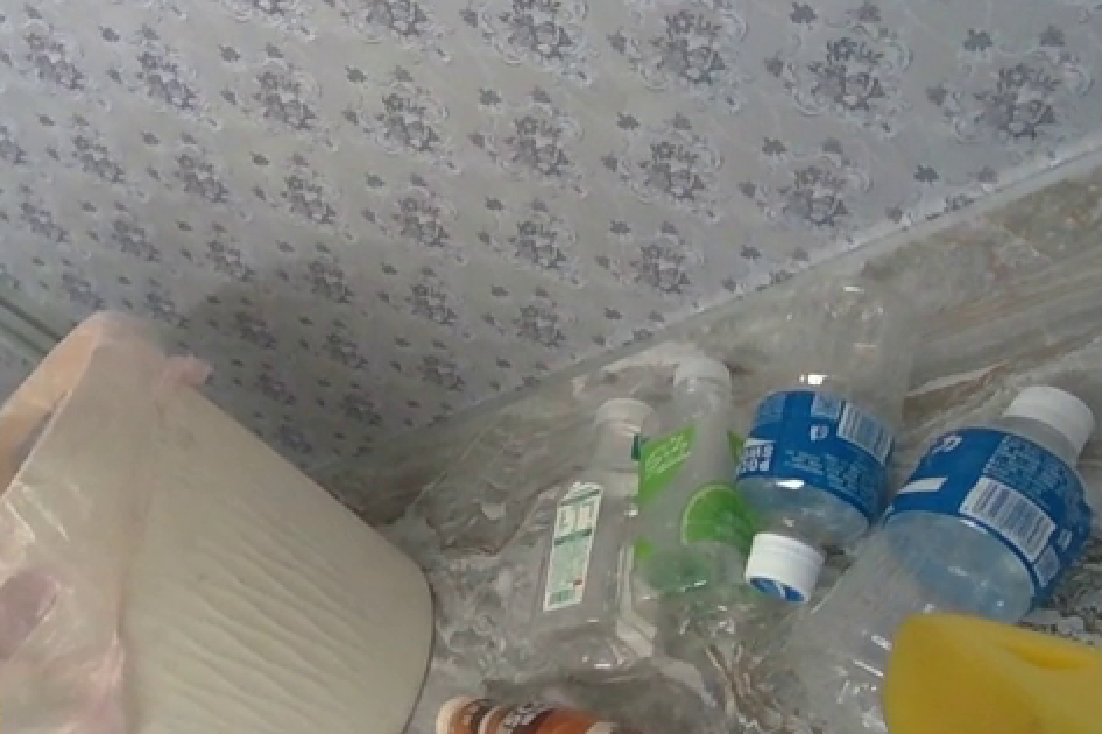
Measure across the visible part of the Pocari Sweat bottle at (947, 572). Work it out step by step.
Real span ≈ 16.4 cm
Edge pixels: (831, 721), (1080, 404)
Span in the image = sqrt((1080 - 831)^2 + (721 - 404)^2) = 403 px
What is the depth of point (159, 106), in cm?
64.6
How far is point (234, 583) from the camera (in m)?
0.529
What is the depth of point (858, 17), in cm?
46.9
